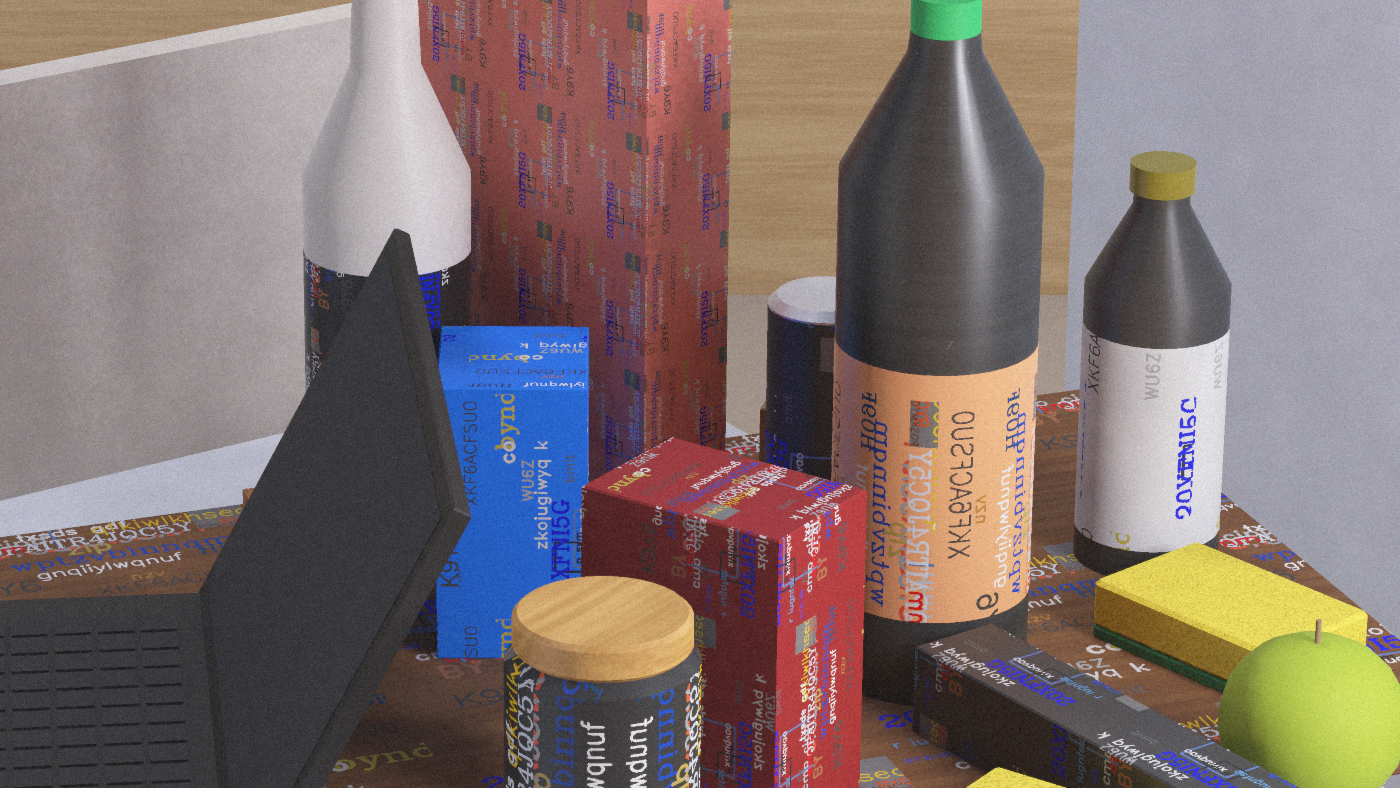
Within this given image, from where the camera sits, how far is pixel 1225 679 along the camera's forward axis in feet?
7.746

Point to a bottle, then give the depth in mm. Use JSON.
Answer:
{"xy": [938, 347], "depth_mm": 2285}

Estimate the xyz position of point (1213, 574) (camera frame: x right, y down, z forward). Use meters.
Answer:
(0.230, 0.081, 2.414)

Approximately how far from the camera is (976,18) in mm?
2268

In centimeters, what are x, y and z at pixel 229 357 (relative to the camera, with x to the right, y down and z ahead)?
(-24.1, -1.9, 276.7)

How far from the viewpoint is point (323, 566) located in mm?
2230

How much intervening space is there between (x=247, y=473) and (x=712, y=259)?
0.284m

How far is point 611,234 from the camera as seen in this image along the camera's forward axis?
241.4cm

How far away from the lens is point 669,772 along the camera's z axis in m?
2.061

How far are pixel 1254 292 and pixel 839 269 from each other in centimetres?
52.5

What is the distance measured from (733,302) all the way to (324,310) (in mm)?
2553

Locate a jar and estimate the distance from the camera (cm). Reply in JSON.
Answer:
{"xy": [602, 687], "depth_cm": 204.0}

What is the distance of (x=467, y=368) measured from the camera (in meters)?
2.361

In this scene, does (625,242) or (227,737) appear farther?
(625,242)

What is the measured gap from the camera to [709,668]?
2.159 meters

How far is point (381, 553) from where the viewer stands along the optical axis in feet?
7.059

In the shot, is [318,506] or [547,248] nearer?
[318,506]

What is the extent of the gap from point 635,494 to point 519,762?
14.4cm

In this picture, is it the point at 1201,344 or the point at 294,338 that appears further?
the point at 294,338
